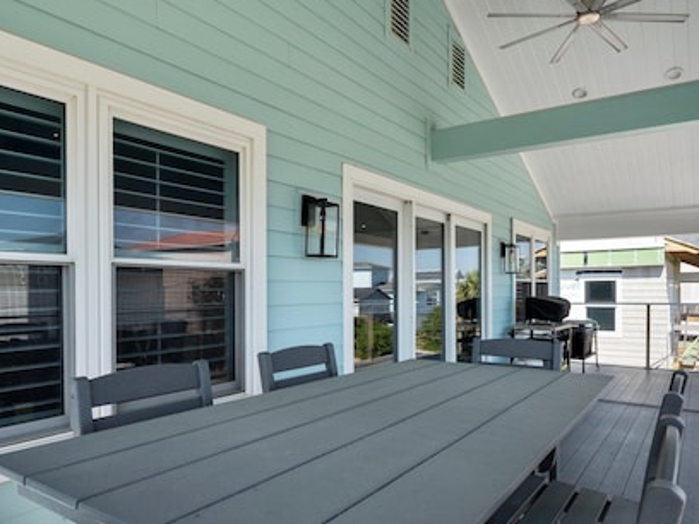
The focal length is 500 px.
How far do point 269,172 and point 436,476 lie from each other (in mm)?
2281

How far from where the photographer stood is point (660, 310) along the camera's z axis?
11834 millimetres

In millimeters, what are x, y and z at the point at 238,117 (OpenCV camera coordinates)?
(-590, -777, 2831)

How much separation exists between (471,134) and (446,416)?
3.44 meters

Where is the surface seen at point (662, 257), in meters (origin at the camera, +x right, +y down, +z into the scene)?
(7.10, -0.09, 10.89)

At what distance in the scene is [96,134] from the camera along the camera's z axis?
2210 millimetres

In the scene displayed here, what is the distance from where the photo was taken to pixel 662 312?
11955 millimetres

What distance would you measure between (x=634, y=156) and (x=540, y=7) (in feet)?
9.00

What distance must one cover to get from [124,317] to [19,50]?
1104 millimetres

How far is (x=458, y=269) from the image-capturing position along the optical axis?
5446mm

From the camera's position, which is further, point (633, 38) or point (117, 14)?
point (633, 38)

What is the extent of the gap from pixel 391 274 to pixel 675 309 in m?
10.3

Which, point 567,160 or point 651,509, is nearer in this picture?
point 651,509

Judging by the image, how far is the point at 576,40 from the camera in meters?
5.31

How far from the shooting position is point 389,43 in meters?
4.27

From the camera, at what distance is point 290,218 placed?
3.17 metres

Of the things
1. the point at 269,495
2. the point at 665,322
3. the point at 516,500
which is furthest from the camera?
the point at 665,322

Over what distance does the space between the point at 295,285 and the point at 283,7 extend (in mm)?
1689

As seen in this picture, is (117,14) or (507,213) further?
(507,213)

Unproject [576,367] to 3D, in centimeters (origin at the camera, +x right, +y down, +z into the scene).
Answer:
(401, 186, 841)

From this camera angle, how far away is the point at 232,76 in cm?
283

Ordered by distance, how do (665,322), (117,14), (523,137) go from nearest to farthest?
1. (117,14)
2. (523,137)
3. (665,322)

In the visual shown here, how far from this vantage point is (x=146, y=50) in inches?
95.0
